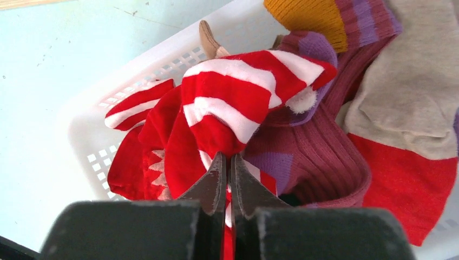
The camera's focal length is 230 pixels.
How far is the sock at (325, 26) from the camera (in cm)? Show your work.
True size ≈ 7.6 cm
Opposite edges: (284, 26), (399, 26)
Apparent size = 399 - 284 = 115 px
Distance = focal length * true size / apparent size = 230 * 7.6 / 115 = 15.2 cm
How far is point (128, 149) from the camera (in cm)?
23.7
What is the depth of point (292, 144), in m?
0.183
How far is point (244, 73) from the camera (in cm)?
13.2
